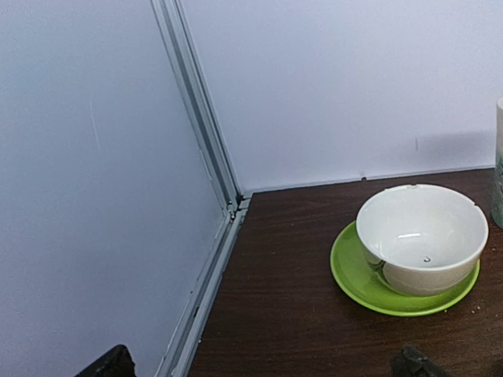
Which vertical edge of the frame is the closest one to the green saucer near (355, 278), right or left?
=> Right.
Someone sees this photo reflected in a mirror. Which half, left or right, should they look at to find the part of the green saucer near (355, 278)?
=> Left.
